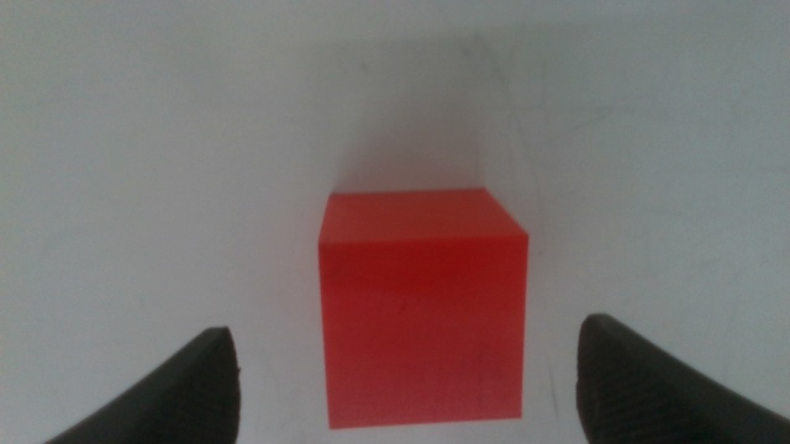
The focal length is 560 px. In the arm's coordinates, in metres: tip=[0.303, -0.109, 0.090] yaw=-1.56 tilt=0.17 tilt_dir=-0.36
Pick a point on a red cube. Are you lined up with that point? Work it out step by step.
Red cube: pixel (420, 310)
Spot straight below the gripper: (413, 336)
Error right in the picture ~ 0.002 m
Error up in the picture ~ 0.006 m
Picture right, in the arm's axes = (cos(yaw), sin(yaw)) = (cos(-1.56), sin(-1.56)) = (0.011, -1.000)
Picture up, in the arm's axes = (-sin(yaw), cos(yaw)) = (1.000, 0.011)
Move = error right * picture right + error up * picture up = 0.002 * (0.011, -1.000) + 0.006 * (1.000, 0.011) = (0.006, -0.002) m
Target = tip + move = (0.303, -0.109) + (0.006, -0.002) = (0.309, -0.111) m
Distance to move = sqrt(0.006**2 + (-0.002)**2) = 0.006 m
Lined up (within 0.02 m)? 0.006 < 0.02, so yes
